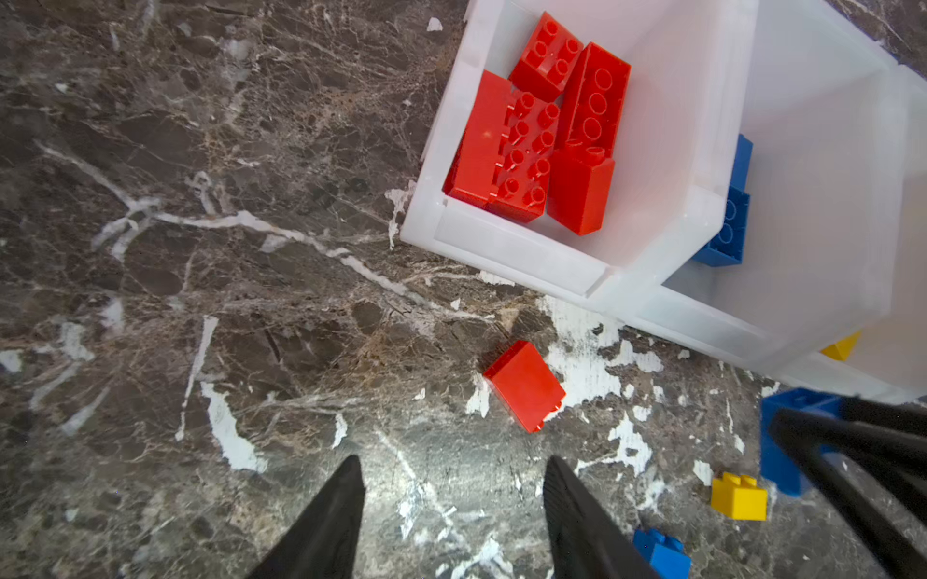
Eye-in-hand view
Moving forward 20 centimeters along where it's aimed, does the hand stay short of the small yellow brick at pixel (738, 499)? Answer yes or no.
No.
Depth reading at the stray blue brick at pixel (661, 549)?
It's 20.4 centimeters away.
Move the jaws to point at the small yellow brick at pixel (738, 499): how far each way?
The offset is 19.8 centimeters to the right and 13.3 centimeters down.
How far apart sideways are the gripper tips and the stray blue brick at pixel (661, 549), and in what direction?
Approximately 13.3 centimeters to the right.
